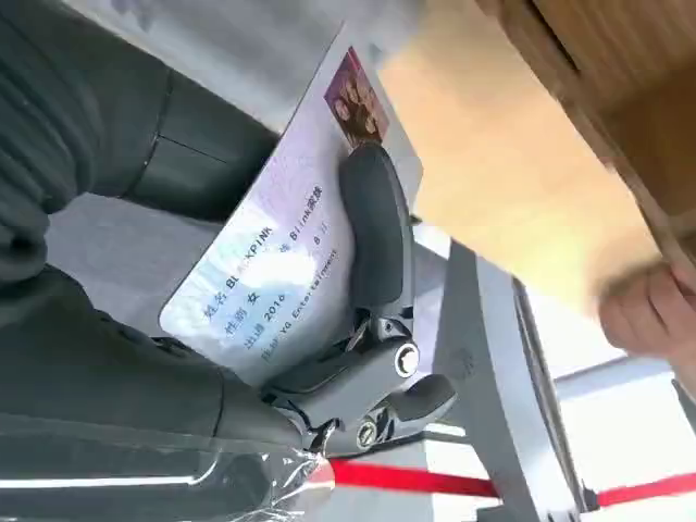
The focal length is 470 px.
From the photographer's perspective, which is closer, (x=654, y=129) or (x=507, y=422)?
(x=654, y=129)

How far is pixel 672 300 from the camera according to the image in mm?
379

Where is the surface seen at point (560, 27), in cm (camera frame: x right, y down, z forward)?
(6.7, -7.3, 14.4)

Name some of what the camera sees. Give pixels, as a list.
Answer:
- card (271, 261)

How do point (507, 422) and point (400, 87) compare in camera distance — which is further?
point (507, 422)

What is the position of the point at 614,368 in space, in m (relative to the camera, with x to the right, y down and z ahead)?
(1.906, 0.766, 3.231)

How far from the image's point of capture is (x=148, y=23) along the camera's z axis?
0.551ft

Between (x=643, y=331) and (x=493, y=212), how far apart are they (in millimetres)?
203

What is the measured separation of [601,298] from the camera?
1.435 feet

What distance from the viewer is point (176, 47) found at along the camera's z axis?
0.577ft

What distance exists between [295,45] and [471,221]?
191mm

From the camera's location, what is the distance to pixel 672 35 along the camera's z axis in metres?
0.138

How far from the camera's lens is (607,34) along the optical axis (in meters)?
0.142

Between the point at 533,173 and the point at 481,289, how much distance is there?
3.600 feet

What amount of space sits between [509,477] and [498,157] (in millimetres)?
1043

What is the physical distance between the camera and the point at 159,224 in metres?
1.604

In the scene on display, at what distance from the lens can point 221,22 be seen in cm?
16.9
